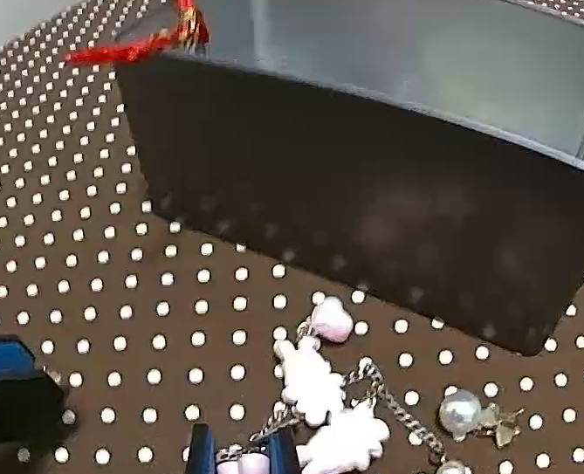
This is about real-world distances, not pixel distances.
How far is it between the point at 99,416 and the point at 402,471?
8.3 centimetres

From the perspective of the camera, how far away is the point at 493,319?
0.475 feet

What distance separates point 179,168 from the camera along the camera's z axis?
0.543 ft

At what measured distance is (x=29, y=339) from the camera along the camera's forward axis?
15.3cm

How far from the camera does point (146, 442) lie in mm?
131

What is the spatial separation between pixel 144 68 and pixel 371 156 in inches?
2.63

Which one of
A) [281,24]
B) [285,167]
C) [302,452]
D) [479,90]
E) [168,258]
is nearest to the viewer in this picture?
[302,452]

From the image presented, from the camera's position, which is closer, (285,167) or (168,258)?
(285,167)

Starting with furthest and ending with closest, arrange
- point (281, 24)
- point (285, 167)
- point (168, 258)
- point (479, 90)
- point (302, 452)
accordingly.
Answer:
point (281, 24)
point (479, 90)
point (168, 258)
point (285, 167)
point (302, 452)

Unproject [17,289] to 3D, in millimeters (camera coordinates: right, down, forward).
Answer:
(-94, 16, 167)

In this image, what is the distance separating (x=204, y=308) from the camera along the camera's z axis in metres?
0.16

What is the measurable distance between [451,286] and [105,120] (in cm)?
17.2

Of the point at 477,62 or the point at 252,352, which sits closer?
the point at 252,352

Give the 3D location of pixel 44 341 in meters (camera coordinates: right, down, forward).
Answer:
(-0.077, 0.031, 0.154)

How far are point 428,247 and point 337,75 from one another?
11.2 cm

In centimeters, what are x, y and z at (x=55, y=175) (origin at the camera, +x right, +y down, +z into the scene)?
(-9.7, -2.8, 20.9)

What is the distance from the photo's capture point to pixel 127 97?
0.15 meters

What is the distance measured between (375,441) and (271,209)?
0.237 ft

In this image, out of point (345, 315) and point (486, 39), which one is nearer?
point (345, 315)

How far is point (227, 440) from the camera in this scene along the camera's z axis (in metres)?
0.13

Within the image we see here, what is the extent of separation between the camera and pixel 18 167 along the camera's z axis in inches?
8.48

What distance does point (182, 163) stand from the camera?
0.16m

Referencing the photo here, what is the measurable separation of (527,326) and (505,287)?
0.051 ft
